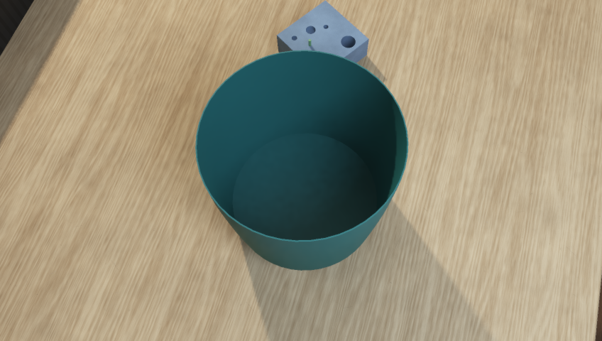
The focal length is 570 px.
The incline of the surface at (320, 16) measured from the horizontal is 0 degrees.
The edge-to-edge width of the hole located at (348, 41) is 2.4 cm.
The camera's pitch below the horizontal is 67 degrees.
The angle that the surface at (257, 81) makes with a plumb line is 3 degrees.
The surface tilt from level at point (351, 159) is 0 degrees.
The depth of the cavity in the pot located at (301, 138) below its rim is 19.7 cm.
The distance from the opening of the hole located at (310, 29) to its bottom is 0.9 cm.
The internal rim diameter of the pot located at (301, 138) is 24.8 cm.
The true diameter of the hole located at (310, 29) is 1.6 cm.
